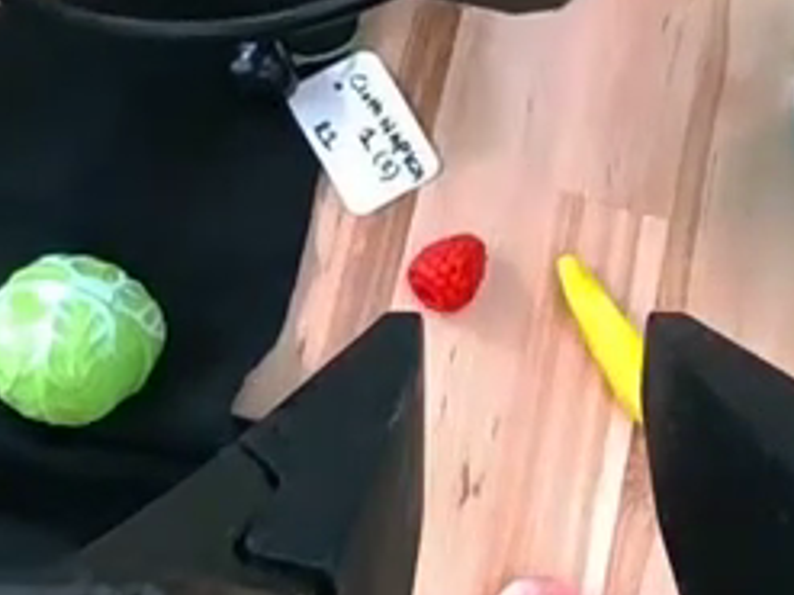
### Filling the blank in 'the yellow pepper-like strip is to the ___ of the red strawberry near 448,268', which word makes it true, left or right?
right

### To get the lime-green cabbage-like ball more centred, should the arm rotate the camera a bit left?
yes

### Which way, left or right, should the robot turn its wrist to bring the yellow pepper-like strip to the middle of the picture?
right

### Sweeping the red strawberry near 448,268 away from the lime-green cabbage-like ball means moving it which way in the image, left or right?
right

